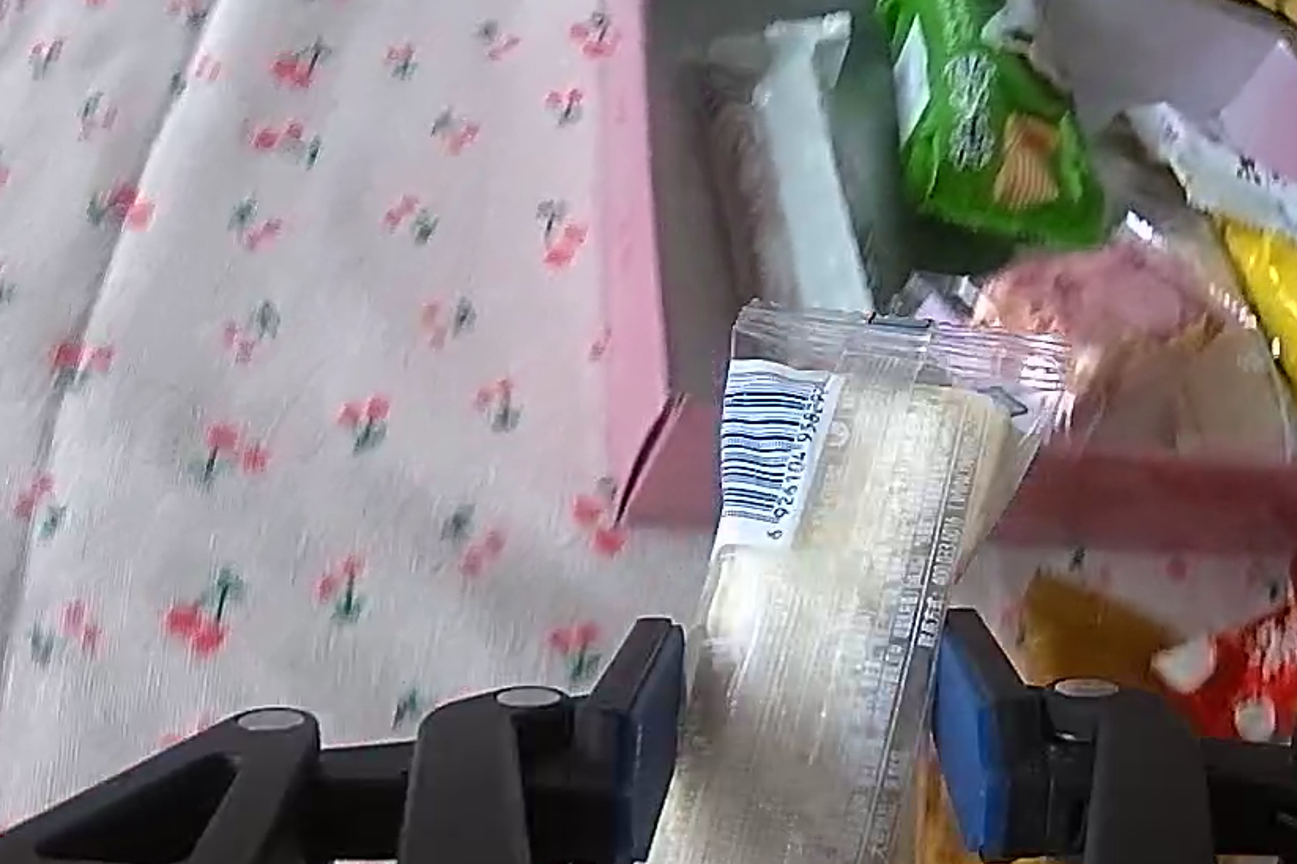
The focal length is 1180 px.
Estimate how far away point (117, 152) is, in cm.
25.4
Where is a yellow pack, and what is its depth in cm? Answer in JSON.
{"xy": [1296, 309], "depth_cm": 31.9}
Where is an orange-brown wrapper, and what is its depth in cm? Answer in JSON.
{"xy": [1075, 625], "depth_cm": 26.8}
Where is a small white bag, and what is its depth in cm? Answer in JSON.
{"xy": [1248, 183], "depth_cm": 34.6}
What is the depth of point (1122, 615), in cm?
27.6
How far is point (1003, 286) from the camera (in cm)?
25.5
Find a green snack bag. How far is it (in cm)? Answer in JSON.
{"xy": [981, 96], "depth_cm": 30.3}
